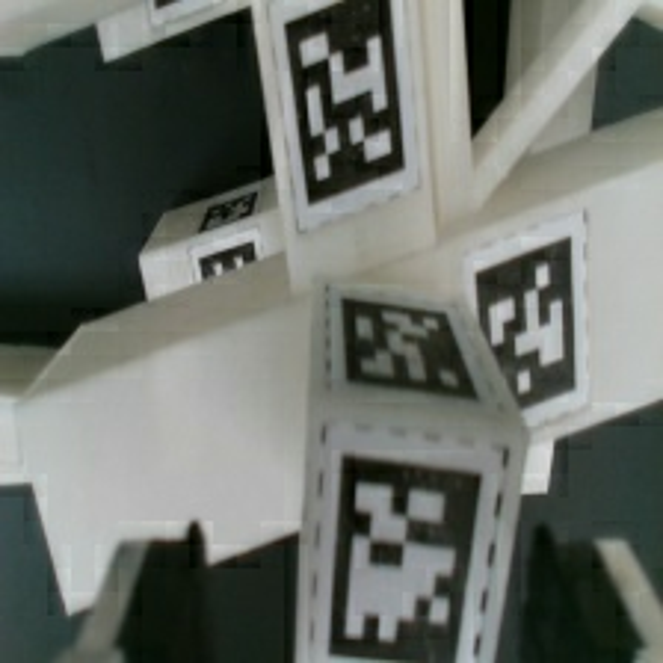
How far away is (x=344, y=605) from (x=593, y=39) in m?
0.08

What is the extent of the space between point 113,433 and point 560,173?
106 mm

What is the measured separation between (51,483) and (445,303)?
0.293 ft

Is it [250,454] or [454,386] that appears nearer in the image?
[454,386]

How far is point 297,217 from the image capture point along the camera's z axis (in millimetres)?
98

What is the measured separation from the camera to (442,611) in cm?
7.7

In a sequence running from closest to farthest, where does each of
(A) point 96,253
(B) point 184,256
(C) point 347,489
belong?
(C) point 347,489 < (B) point 184,256 < (A) point 96,253

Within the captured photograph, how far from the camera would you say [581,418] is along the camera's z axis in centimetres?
10.8

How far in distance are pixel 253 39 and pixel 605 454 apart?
187 millimetres

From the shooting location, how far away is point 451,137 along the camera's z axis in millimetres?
103

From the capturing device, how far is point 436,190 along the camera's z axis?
103 mm

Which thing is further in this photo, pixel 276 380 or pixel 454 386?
pixel 276 380

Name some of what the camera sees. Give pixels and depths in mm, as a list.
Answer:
- tagged post (401, 445): 70 mm

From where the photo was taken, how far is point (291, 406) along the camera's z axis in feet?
0.34

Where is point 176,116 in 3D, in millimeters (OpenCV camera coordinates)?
(-64, -47, 187)

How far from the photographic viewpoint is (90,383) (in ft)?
0.34

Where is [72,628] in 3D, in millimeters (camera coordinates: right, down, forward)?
(-127, 82, 227)

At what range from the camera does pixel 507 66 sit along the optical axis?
16.9cm
